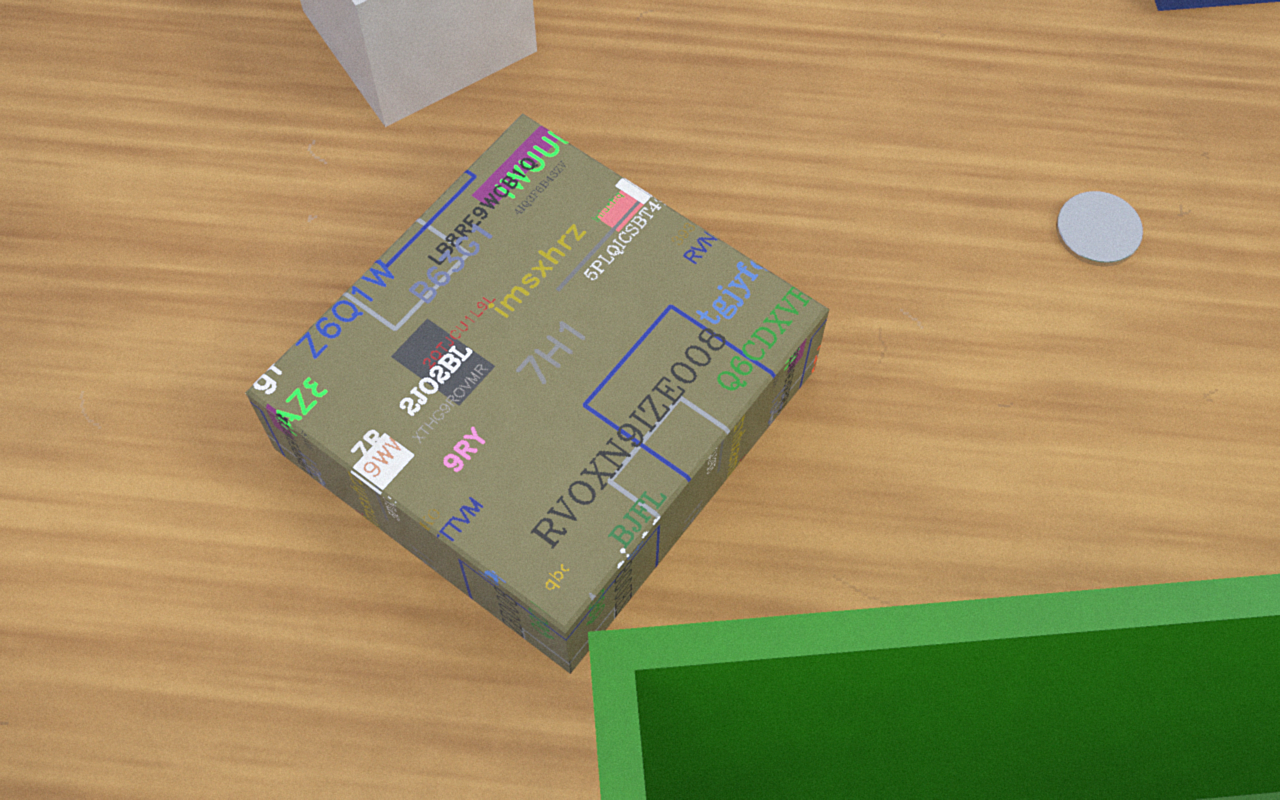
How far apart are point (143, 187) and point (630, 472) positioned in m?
0.140

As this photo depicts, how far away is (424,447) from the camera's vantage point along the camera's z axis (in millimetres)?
274

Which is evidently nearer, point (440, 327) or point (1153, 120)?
point (440, 327)

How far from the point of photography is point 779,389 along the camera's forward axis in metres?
0.293

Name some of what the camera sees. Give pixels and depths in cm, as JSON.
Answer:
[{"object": "box", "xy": [542, 385], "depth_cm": 28.0}]

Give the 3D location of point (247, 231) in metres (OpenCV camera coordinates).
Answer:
(-0.088, -0.038, 0.328)

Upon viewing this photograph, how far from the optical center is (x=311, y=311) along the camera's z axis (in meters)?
0.319

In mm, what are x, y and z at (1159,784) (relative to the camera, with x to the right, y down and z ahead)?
(89, 66, 253)

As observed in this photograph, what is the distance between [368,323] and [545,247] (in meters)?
0.038

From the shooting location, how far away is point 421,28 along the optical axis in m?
0.321

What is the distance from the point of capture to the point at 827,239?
32.8 centimetres

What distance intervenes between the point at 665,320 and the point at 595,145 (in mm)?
69

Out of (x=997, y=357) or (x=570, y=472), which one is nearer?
(x=570, y=472)

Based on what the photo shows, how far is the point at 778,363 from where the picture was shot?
0.283 meters

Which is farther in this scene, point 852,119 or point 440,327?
point 852,119

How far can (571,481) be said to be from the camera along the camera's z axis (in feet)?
0.891

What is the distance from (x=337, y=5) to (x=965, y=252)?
0.486 ft

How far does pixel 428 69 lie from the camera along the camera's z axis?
333 mm
